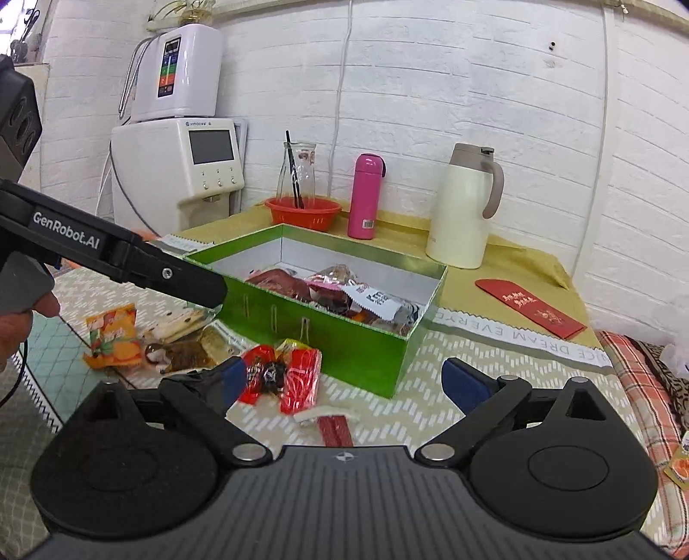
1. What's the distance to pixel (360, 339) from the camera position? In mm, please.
263 mm
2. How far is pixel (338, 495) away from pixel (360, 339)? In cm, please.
22.1 cm
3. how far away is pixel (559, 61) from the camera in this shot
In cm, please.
48.9 cm
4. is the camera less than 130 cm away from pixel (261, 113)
yes
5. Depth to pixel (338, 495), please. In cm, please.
4.3 cm
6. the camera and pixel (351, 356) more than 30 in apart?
no
